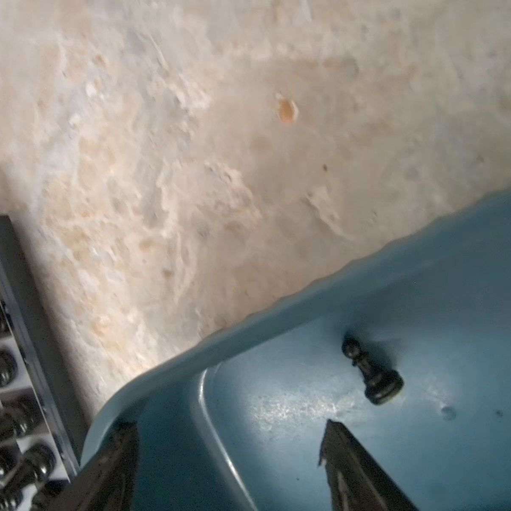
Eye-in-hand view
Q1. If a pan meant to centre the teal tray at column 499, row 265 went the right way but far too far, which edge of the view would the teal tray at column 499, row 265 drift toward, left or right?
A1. left

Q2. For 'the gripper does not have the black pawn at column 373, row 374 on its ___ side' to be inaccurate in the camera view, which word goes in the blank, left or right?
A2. right

